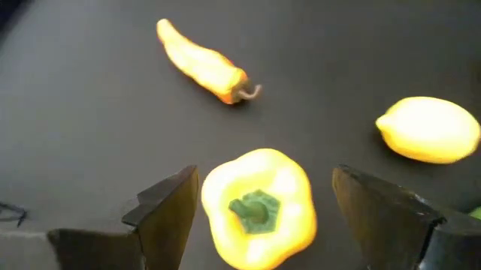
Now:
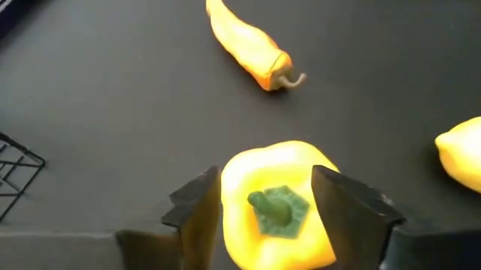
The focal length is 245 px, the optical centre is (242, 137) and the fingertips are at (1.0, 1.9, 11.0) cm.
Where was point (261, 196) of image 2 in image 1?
[238, 202]
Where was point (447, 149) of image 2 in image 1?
[386, 130]
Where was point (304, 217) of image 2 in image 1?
[278, 212]
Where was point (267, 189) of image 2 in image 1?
[244, 195]
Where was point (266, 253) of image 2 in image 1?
[253, 249]
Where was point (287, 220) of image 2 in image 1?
[265, 218]
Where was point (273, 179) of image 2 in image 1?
[247, 186]
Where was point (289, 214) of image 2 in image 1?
[265, 212]
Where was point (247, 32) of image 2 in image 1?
[203, 55]
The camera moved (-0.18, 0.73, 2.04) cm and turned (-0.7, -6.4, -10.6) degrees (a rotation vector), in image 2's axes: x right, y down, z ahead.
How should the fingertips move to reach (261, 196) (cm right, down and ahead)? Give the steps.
In image 1: (238, 202)
Lens distortion: small
Corrected for the turn = (238, 202) rotated by (0.7, 6.4, 10.6) degrees = (254, 200)
Parallax in x = 254 − 261 = -7 px, too small to triangulate
Depth by eye ≈ 11.4 cm
Right of the camera = (x − centre x) × depth ÷ focal length = (261 − 242) × 11.4 ÷ 245 = 0.9 cm
Down from the camera = (y − centre y) × depth ÷ focal length = (196 − 137) × 11.4 ÷ 245 = 2.7 cm
From the fingertips = (right, down, depth) − fingertips = (0.9, 2.7, 11.4) − (1.0, 1.9, 11.0) = (-0.1, 0.8, 0.4) cm
Would closing now pinch that exact spot? yes
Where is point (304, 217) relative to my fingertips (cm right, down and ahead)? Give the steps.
In image 1: (278, 212)
Lens distortion: small, but the point shifts too little to triangulate reliably
Depth by eye ≈ 12.0 cm
Right of the camera = (x − centre x) × depth ÷ focal length = (304 − 242) × 12.0 ÷ 245 = 3.0 cm
Down from the camera = (y − centre y) × depth ÷ focal length = (217 − 137) × 12.0 ÷ 245 = 3.9 cm
From the fingertips = (right, down, depth) − fingertips = (3.0, 3.9, 12.0) − (1.0, 1.9, 11.0) = (2.0, 2.0, 1.0) cm
Would closing now pinch that exact spot? no
